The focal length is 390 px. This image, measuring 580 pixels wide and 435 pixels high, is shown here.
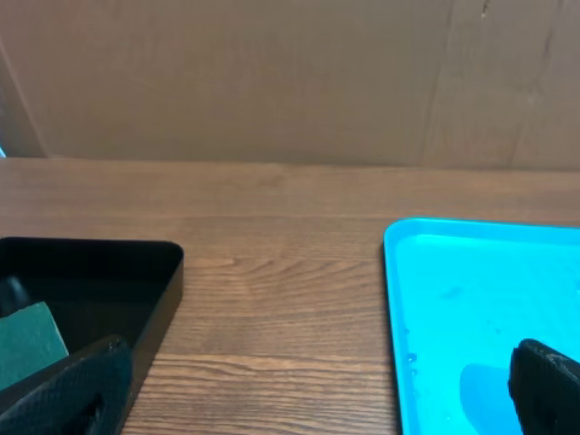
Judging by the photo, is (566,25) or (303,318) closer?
(303,318)

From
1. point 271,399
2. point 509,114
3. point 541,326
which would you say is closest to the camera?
point 271,399

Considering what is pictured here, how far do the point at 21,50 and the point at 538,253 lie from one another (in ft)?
2.41

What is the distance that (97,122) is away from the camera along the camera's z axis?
25.09 inches

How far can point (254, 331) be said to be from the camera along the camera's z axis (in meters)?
0.32

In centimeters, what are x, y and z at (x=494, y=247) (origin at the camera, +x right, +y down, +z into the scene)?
(22.2, 3.2, 40.8)

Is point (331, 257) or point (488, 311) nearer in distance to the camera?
point (488, 311)

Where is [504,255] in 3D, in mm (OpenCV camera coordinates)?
(226, 40, 395)

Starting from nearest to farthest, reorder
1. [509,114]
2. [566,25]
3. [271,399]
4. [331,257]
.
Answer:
[271,399] → [331,257] → [566,25] → [509,114]

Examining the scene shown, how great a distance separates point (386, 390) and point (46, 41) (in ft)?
2.09

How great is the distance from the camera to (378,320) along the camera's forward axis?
32.9 cm

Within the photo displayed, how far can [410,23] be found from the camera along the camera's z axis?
0.50m

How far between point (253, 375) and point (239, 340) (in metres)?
0.04

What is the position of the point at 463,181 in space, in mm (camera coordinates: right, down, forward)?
(256, -52, 560)

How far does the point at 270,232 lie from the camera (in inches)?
17.84

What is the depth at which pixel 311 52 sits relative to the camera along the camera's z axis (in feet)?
1.77

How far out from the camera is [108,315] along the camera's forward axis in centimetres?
34.2

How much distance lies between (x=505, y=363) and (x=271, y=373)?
17.6 centimetres

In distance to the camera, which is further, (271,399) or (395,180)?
(395,180)

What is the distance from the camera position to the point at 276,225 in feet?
1.53

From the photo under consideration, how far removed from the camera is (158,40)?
1.827ft

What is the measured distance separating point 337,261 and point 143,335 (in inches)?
7.89

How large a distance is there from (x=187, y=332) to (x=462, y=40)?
48.9 centimetres
